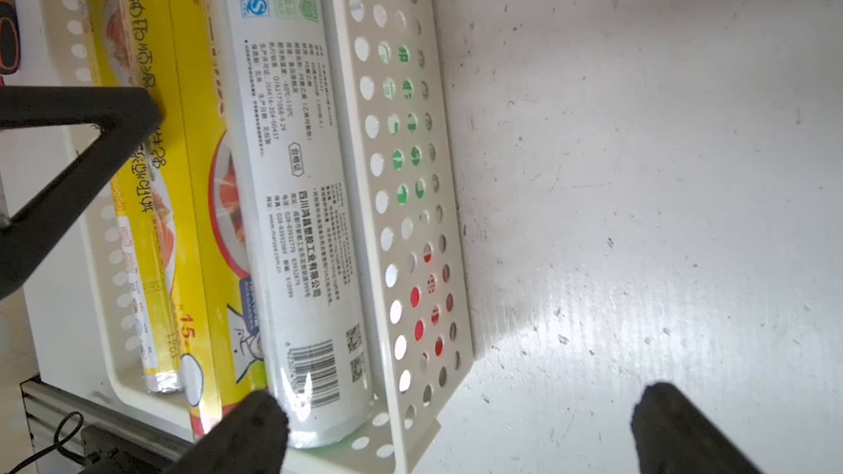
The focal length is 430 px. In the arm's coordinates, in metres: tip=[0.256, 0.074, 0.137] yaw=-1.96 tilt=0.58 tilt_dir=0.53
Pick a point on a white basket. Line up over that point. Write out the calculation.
White basket: at (366, 463)
Where the gripper would land: (573, 252)
Offset right in the picture ≈ -0.071 m
Offset up in the picture ≈ -0.080 m
Picture right, in the arm's axes = (cos(yaw), sin(yaw)) = (cos(-1.96), sin(-1.96)) = (-0.379, -0.925)
Picture up, in the arm's axes = (-sin(yaw), cos(yaw)) = (0.925, -0.379)
Move = offset right * picture right + offset up * picture up = -0.071 * (-0.379, -0.925) + (-0.080) * (0.925, -0.379) = (-0.047, 0.096) m
Goal = tip + move = (0.256, 0.074) + (-0.047, 0.096) = (0.209, 0.170) m
Distance to move = sqrt((-0.047)^2 + 0.096^2) = 0.107 m
Lined up before the move (within 0.02 m)? 0.107 >= 0.02, so no
